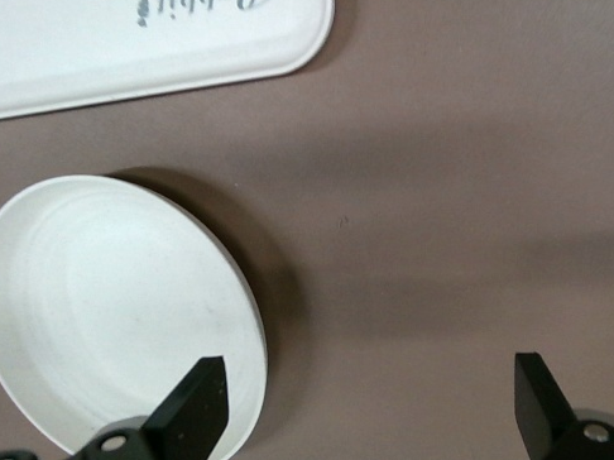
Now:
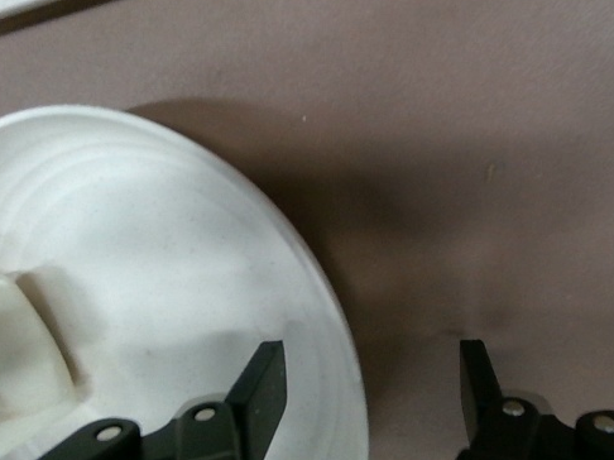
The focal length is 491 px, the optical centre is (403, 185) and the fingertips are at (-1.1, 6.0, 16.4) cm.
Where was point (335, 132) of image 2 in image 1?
[254, 193]
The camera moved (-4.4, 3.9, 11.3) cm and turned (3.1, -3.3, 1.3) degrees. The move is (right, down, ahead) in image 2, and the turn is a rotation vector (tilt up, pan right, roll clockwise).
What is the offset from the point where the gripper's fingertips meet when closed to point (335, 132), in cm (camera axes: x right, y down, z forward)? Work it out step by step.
Same point in image 1: (254, 193)
Lens distortion: small
Without the rotation = (254, 193) rotated by (-3.1, 3.3, -1.3) degrees = (285, 222)
Parallax in y = 222 - 132 = 90 px
Pixels from centre = 222 - 185 = 37 px
Depth = (focal length · move down - pixels from centre · move ahead) / parallax = (491 · 3.9 - 37 · 11.3) / 90 = (1914.9 - 418.1) / 90 = 1496.8 / 90 = 16.6 cm
Right of the camera = (x - centre x) · depth / focal length = (335 - 403) · 16.6 / 491 = -2.3 cm
Down from the camera = (y - centre y) · depth / focal length = (132 - 185) · 16.6 / 491 = -1.8 cm
Offset = (right, down, depth) - fingertips = (-2.3, -1.8, 16.6) - (-1.1, 6.0, 16.4) = (-1.2, -7.8, 0.2) cm
Is that point where the fingertips would close? no
